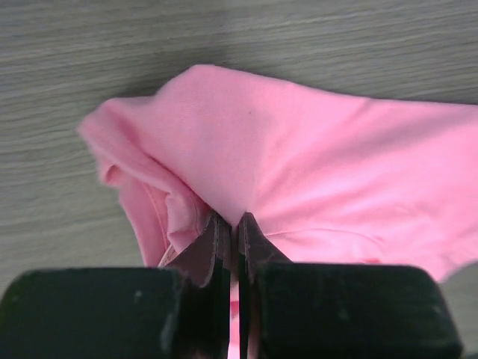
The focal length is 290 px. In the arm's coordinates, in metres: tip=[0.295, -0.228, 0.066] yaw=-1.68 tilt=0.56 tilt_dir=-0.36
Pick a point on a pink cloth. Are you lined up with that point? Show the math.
Pink cloth: pixel (346, 179)
Spot straight below the gripper: (229, 205)
Offset right in the image ~ 0.079 m
Offset up in the image ~ 0.006 m
Image right, in the arm's axes = (cos(yaw), sin(yaw)) = (cos(-1.68), sin(-1.68)) = (-0.109, -0.994)
Image up, in the arm's axes = (-sin(yaw), cos(yaw)) = (0.994, -0.109)
Move = offset right * image right + offset up * image up = 0.079 * (-0.109, -0.994) + 0.006 * (0.994, -0.109) = (-0.003, -0.079) m
Target = tip + move = (0.295, -0.228) + (-0.003, -0.079) = (0.292, -0.307) m
Distance to move = sqrt((-0.003)**2 + (-0.079)**2) = 0.079 m
Lined up (within 0.02 m)? 0.079 >= 0.02, so no
